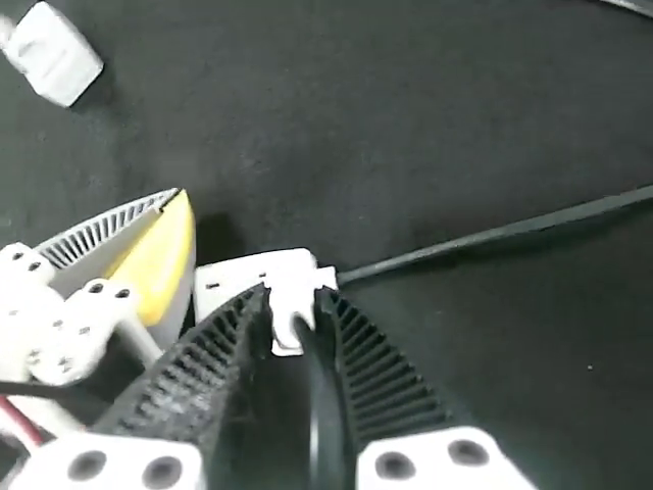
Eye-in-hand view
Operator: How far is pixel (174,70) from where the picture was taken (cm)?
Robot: From the viewpoint of this photo, pixel (174,70) is 23.0 centimeters away.
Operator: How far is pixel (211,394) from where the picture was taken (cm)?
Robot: From the viewpoint of this photo, pixel (211,394) is 8.9 centimeters away.
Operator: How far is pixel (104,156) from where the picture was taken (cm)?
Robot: From the viewpoint of this photo, pixel (104,156) is 23.5 centimeters away.
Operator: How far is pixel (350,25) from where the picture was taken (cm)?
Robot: From the viewpoint of this photo, pixel (350,25) is 20.5 centimeters away.
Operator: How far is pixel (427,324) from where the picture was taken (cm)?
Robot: From the viewpoint of this photo, pixel (427,324) is 17.5 centimeters away.
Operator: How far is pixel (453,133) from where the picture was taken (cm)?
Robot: From the viewpoint of this photo, pixel (453,133) is 18.5 centimeters away.
